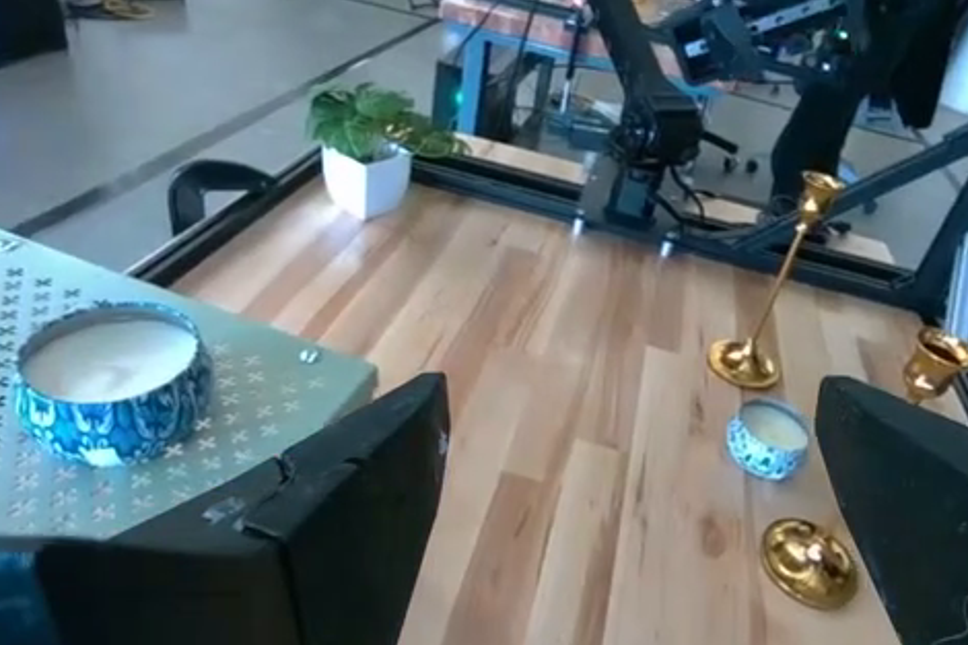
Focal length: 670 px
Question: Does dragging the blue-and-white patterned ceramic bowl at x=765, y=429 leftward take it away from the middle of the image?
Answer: No

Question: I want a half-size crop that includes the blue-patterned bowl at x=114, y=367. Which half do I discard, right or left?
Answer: Right

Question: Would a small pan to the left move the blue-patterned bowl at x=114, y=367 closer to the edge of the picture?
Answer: No

